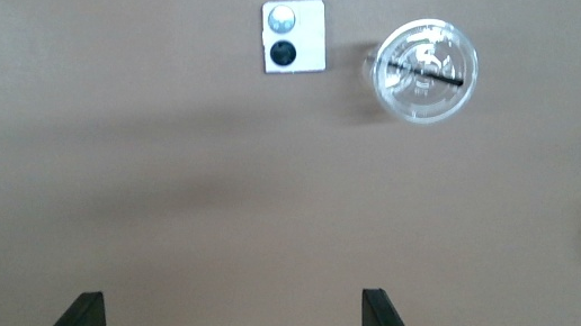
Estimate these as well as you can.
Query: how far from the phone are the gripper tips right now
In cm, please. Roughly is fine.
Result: Around 42 cm
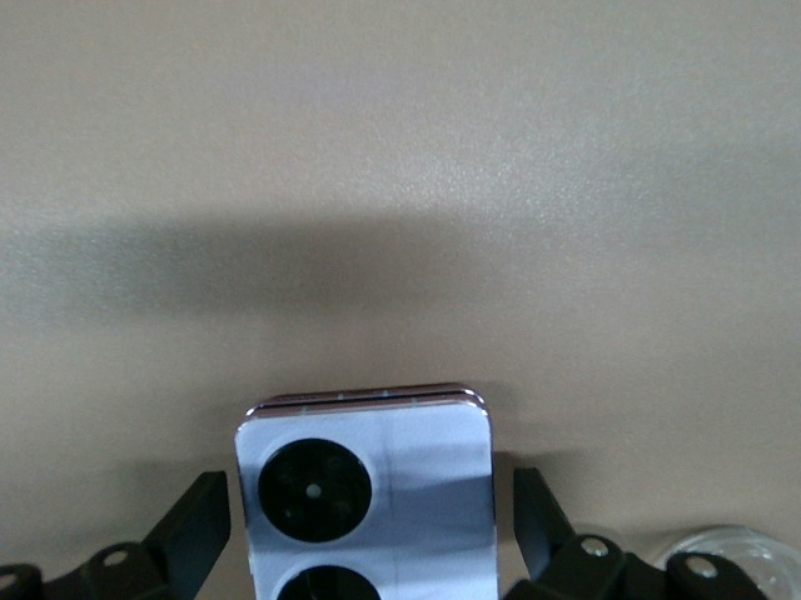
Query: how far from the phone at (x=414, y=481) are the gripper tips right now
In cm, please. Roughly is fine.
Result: Around 3 cm
